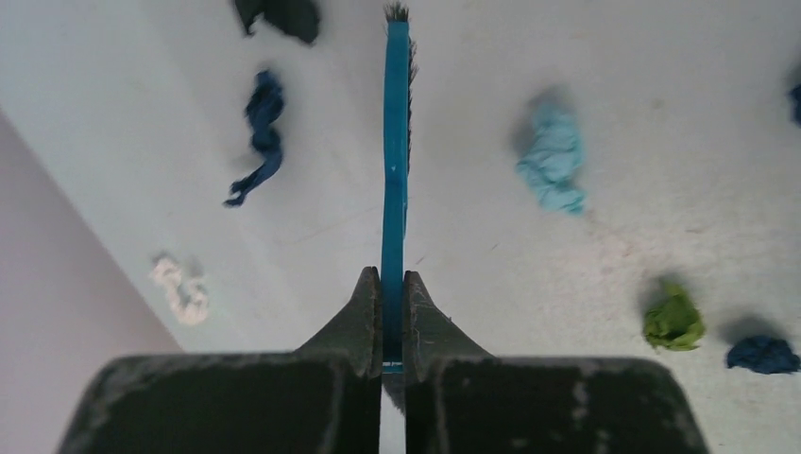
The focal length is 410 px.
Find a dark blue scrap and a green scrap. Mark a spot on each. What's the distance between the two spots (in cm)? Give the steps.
Dark blue scrap: pixel (760, 354), depth: about 23.8 cm
Green scrap: pixel (674, 328), depth: about 24.0 cm
Gap across the image: about 5.2 cm
Depth gap = 24.0 - 23.8 = 0.2 cm
Total distance = sqrt(gap across the image^2 + depth gap^2) = sqrt(5.2^2 + 0.2^2) = 5.2 cm
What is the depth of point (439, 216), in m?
0.28
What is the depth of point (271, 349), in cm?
44.0
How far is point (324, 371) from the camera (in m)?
0.04
